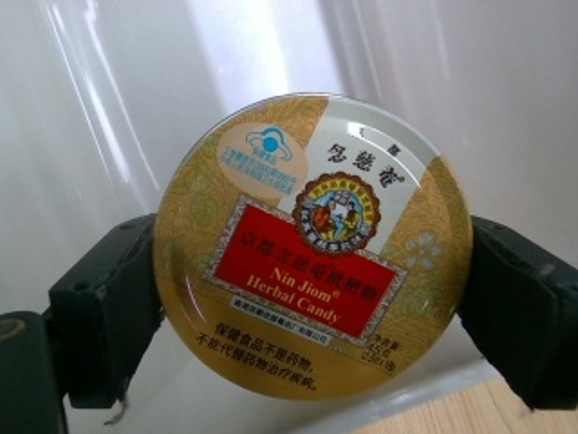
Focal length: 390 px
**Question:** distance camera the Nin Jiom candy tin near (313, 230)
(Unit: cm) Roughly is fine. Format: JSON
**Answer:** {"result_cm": 7}

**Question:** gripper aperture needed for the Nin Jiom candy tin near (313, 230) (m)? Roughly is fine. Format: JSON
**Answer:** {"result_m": 0.06}

